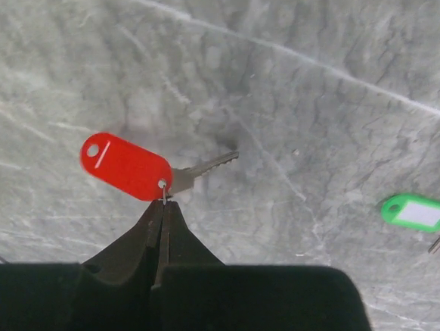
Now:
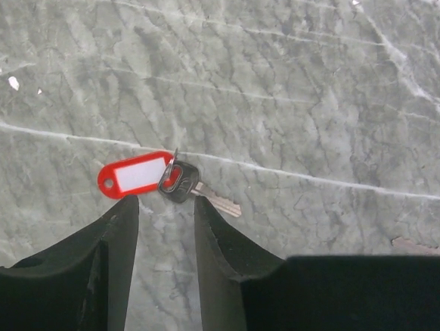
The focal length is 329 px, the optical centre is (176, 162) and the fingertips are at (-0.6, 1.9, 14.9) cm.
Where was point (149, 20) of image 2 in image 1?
out of view
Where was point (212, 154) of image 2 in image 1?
[293, 49]
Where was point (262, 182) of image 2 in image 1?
[342, 94]
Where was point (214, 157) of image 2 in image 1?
[293, 54]
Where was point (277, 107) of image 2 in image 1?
out of view
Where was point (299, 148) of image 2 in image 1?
[418, 63]
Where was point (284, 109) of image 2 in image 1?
[437, 3]
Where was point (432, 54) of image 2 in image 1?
out of view
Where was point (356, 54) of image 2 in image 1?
out of view
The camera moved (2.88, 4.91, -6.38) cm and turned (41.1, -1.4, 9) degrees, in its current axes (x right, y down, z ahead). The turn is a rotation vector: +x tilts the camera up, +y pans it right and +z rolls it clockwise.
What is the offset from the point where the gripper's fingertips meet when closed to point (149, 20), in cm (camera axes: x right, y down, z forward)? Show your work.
Match in image 1: out of view, so can't triangulate
Depth by eye: about 18.0 cm
Right of the camera = (x - centre x) * depth / focal length = (149 - 176) * 18.0 / 329 = -1.5 cm
Down from the camera = (y - centre y) * depth / focal length = (20 - 162) * 18.0 / 329 = -7.8 cm
From the fingertips = (right, down, depth) - fingertips = (-1.5, -7.8, 18.0) - (-0.6, 1.9, 14.9) = (-0.9, -9.7, 3.1) cm
Would the fingertips close on that exact spot? no
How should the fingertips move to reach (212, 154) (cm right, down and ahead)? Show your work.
Match in image 1: (293, 49)
Lens distortion: small
With the camera's turn undone = (293, 49) rotated by (-41.1, 1.4, -9) degrees = (303, 276)
Disparity in y = 276 - 154 = 122 px
Pixels from centre = 276 - 162 = 114 px
Depth = (focal length * move down - pixels from centre * move ahead) / disparity = (329 * 4.91 - 114 * (-6.38)) / 122 = (1615.39 - (-727.32)) / 122 = 2342.71 / 122 = 19.2 cm
Right of the camera = (x - centre x) * depth / focal length = (212 - 176) * 19.2 / 329 = 2.1 cm
Down from the camera = (y - centre y) * depth / focal length = (154 - 162) * 19.2 / 329 = -0.5 cm
From the fingertips = (right, down, depth) - fingertips = (2.1, -0.5, 19.2) - (-0.6, 1.9, 14.9) = (2.7, -2.4, 4.3) cm
Would the fingertips close on that exact spot? no
